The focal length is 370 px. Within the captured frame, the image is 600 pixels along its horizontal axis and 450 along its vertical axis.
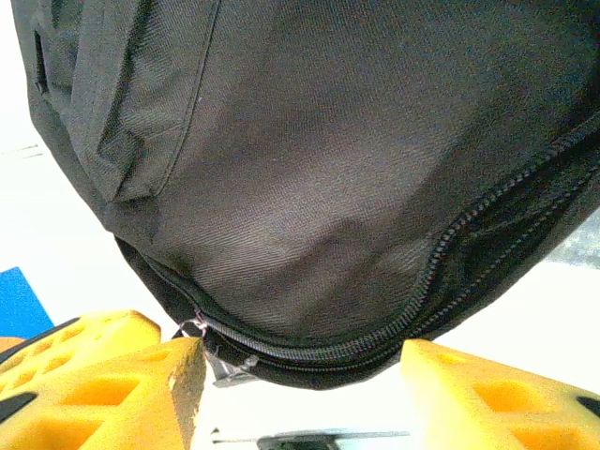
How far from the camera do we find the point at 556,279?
21.7 centimetres

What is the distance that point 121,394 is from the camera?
0.073 meters

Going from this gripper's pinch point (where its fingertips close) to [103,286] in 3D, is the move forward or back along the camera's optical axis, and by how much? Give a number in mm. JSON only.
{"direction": "forward", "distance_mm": 674}

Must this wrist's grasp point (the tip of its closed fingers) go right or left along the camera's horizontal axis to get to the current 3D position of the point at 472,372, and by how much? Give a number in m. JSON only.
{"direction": "right", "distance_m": 0.034}

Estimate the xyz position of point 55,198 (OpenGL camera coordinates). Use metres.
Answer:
(-0.531, 0.056, -0.802)

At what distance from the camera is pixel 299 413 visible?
474 millimetres

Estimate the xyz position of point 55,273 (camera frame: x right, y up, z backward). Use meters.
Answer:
(-0.487, -0.100, -0.735)

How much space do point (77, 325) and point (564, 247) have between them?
0.825ft

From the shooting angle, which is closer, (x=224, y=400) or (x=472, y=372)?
(x=472, y=372)

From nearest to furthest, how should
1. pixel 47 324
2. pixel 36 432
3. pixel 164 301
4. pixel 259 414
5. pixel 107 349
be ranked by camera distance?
pixel 36 432
pixel 107 349
pixel 164 301
pixel 259 414
pixel 47 324

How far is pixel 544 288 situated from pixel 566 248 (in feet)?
0.098

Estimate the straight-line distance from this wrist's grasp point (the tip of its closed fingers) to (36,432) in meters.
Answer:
0.056

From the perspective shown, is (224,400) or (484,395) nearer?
(484,395)

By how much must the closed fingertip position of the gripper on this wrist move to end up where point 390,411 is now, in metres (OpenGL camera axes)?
(0.090, -0.150, -0.264)

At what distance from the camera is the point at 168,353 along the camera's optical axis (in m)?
0.081

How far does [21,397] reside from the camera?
6.3 cm

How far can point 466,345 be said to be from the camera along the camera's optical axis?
0.273m

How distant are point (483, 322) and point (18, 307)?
2.554ft

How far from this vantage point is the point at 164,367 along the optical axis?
0.075 metres

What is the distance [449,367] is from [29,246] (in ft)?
2.857

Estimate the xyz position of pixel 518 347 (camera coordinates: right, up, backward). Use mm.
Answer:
(151, -84, -248)

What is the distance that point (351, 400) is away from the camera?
39.3 centimetres

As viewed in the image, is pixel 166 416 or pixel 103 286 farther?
pixel 103 286

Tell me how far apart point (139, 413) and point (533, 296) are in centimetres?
24.4

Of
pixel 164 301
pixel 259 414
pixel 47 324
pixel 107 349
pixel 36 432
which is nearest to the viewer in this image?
pixel 36 432

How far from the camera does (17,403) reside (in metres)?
0.062
